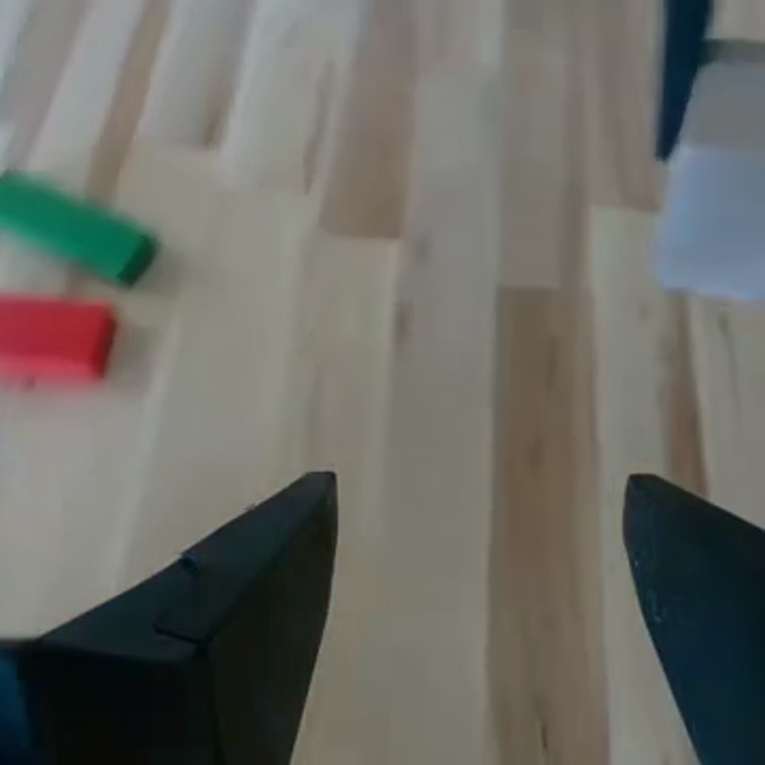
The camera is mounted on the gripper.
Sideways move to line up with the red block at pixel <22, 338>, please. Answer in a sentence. In the left-right direction, the red block at pixel <22, 338> is displaced from the claw by 17.3 cm left.
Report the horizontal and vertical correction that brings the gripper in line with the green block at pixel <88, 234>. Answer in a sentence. Aiming the tool tip at the green block at pixel <88, 234> without moving forward requires 15.8 cm left and 1.7 cm up.
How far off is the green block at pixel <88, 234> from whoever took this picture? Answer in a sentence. The picture puts the green block at pixel <88, 234> at a depth of 29.4 cm.
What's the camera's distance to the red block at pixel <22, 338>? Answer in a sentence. Relative to the camera, the red block at pixel <22, 338> sits at a depth of 27.2 cm.
